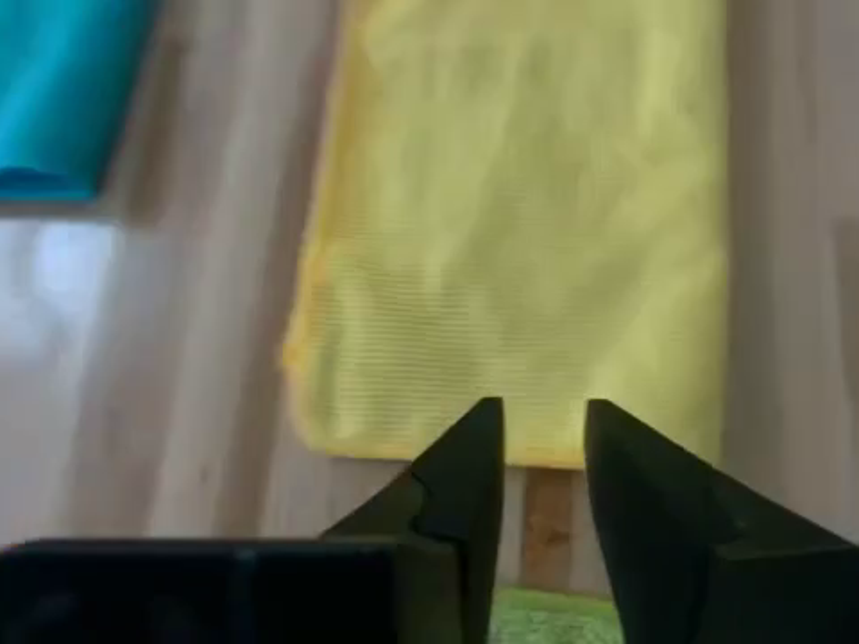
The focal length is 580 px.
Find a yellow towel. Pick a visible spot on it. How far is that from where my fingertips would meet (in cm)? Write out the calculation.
Where the fingertips would meet: at (555, 429), depth ≈ 11.0 cm
Yellow towel: at (516, 262), depth ≈ 19.9 cm
Forward = object depth - fingertip depth = 19.9 - 11.0 = 8.9 cm
Right of the fingertips ≈ -0.5 cm
Down from the fingertips ≈ -4.2 cm
Straight-line distance = √(forward² + right² + down²) = √(8.9² + (-0.5)² + (-4.2)²) = 9.9 cm
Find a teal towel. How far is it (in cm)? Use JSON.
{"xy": [29, 59], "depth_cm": 25.2}
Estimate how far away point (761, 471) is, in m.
0.167
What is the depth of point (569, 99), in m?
0.210
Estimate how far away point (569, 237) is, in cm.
19.7
